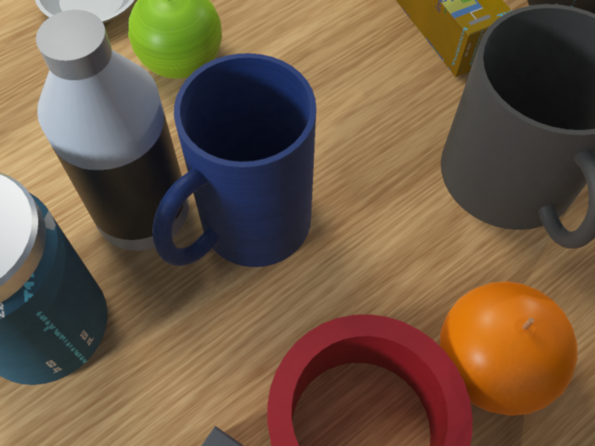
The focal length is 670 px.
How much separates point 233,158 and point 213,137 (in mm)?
33

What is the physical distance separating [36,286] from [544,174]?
0.879ft

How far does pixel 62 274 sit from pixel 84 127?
7.0cm

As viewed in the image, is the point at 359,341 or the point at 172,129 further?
the point at 172,129

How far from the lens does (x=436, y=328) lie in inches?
15.51

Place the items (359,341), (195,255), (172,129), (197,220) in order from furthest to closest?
(172,129) > (197,220) > (195,255) > (359,341)

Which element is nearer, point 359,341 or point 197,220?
point 359,341

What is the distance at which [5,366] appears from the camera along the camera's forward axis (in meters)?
0.338

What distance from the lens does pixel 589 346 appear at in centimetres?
38.9

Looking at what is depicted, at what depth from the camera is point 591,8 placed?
0.481 meters

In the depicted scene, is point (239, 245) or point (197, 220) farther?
point (197, 220)

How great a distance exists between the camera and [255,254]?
1.300 feet

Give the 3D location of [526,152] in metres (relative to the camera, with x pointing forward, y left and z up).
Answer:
(0.356, -0.122, 0.038)

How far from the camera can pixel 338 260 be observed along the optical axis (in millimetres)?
415

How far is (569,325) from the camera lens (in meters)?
0.338

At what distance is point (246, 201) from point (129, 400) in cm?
13.4

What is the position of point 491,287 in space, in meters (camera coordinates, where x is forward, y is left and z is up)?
(0.349, -0.102, -0.034)

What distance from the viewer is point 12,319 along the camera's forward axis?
11.66 inches

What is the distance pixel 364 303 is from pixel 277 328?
2.15 inches

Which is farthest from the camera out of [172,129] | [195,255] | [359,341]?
[172,129]

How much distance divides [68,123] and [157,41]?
0.143 metres

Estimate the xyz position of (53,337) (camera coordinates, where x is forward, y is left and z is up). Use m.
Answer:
(0.332, 0.122, -0.057)

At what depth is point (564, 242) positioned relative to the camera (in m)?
0.379
